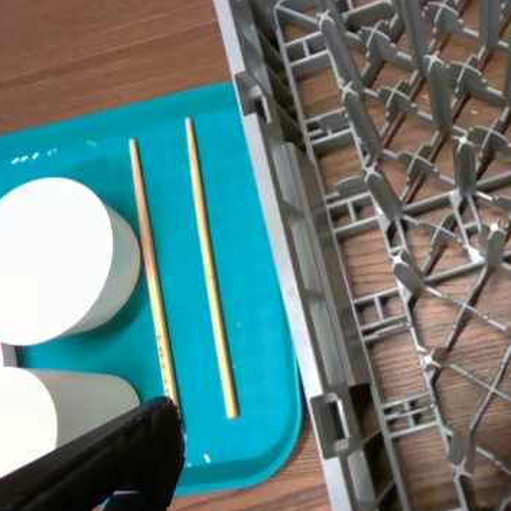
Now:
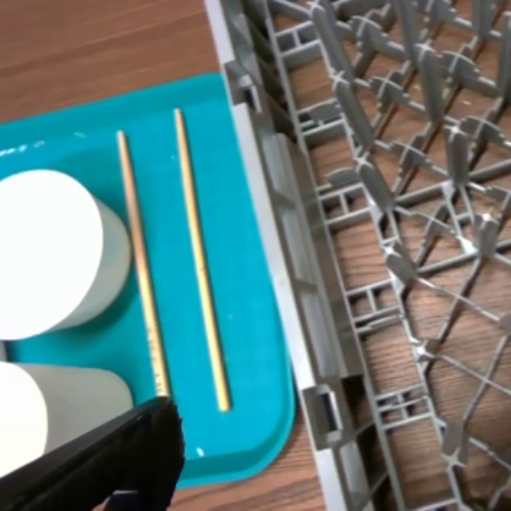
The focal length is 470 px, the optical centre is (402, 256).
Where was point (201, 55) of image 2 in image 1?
[211, 65]
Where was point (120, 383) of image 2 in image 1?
[128, 388]
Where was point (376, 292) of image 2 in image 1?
[383, 300]
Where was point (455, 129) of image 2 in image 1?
[463, 139]
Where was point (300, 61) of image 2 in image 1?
[309, 71]
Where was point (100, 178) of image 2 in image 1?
[111, 186]
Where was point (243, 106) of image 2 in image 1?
[253, 116]
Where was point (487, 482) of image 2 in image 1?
[493, 492]
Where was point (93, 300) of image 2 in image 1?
[102, 307]
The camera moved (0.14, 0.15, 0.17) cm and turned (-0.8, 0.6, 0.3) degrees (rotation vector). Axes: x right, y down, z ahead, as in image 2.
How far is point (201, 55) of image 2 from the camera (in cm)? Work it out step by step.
Same point in image 1: (211, 65)
Lens distortion: small
Without the rotation = (211, 65) rotated by (0.8, -0.6, -0.3) degrees = (203, 57)
Parallax in x = 203 - 201 = 2 px, too small to triangulate
Estimated depth ≈ 39.3 cm
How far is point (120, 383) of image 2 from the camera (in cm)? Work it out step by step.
Same point in image 1: (128, 388)
Lens distortion: small
Without the rotation = (128, 388) rotated by (0.8, -0.6, -0.3) degrees = (123, 383)
Parallax in x = 123 - 120 = 3 px, too small to triangulate
Estimated depth ≈ 33.7 cm
